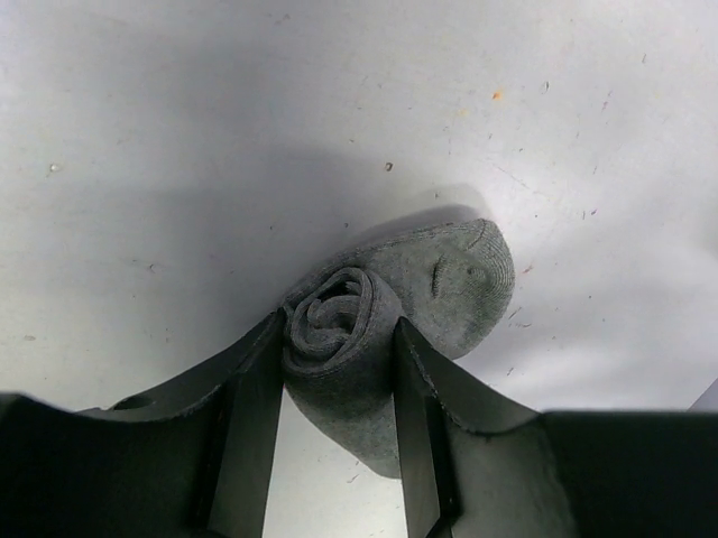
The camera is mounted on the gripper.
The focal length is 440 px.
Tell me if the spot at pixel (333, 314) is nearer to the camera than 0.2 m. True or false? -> true
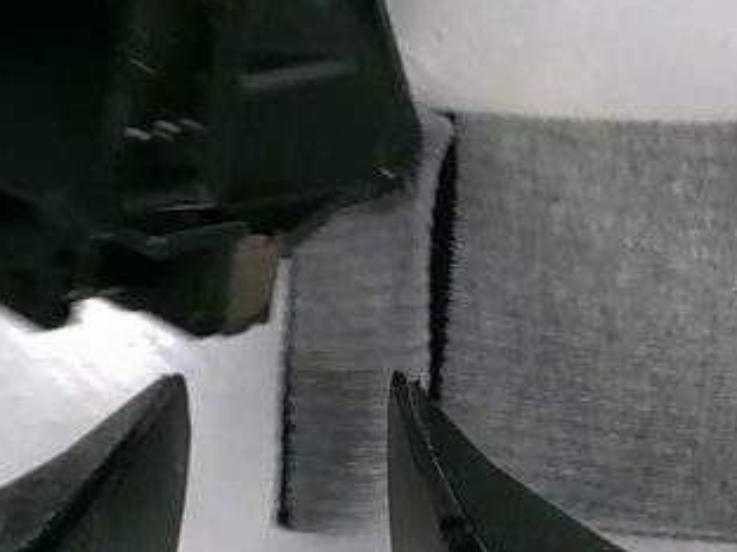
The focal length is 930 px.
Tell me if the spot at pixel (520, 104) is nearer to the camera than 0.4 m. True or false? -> true
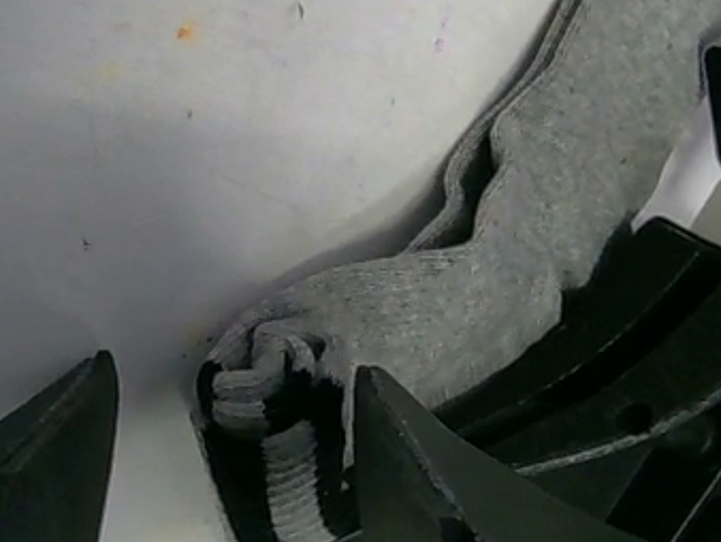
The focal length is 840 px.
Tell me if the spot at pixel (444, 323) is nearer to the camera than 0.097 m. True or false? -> false
